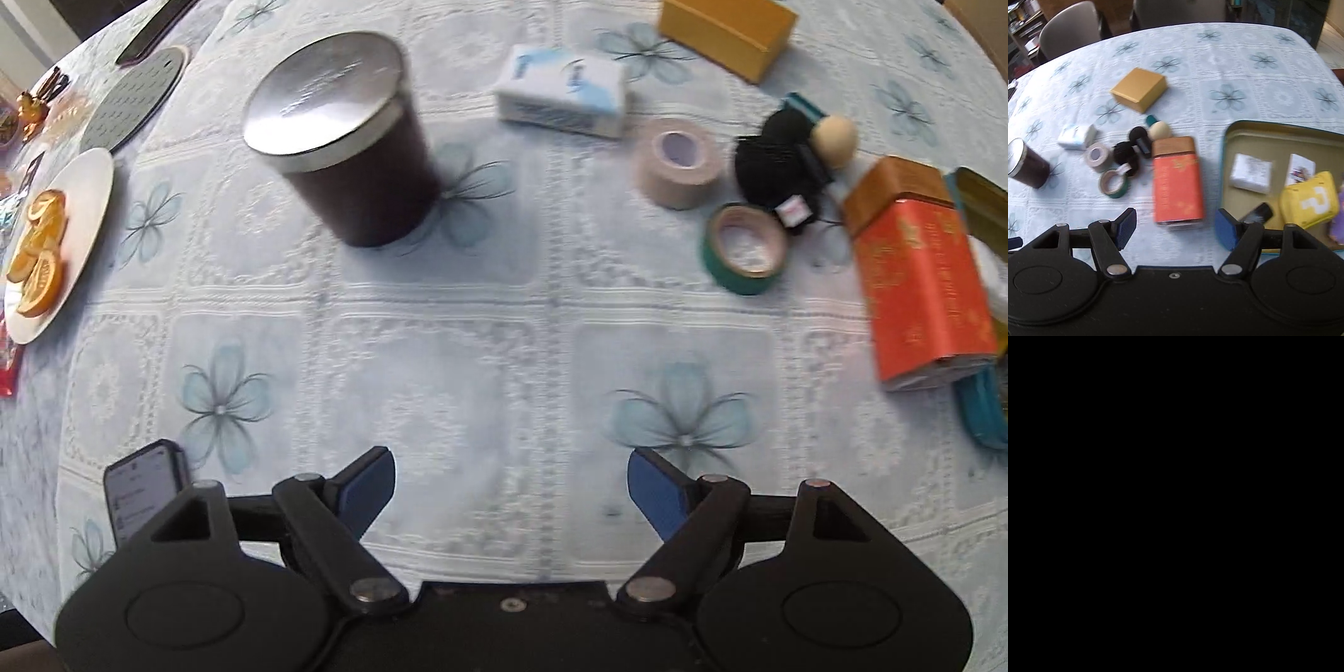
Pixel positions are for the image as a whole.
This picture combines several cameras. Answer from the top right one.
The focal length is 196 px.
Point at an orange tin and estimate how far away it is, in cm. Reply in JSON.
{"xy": [1177, 179], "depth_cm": 24.7}
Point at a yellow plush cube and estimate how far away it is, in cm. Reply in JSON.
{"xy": [1309, 200], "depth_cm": 20.3}
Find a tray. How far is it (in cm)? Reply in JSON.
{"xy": [1233, 132], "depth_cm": 32.3}
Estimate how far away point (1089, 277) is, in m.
0.049
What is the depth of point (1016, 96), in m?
0.545
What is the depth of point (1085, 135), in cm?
34.9
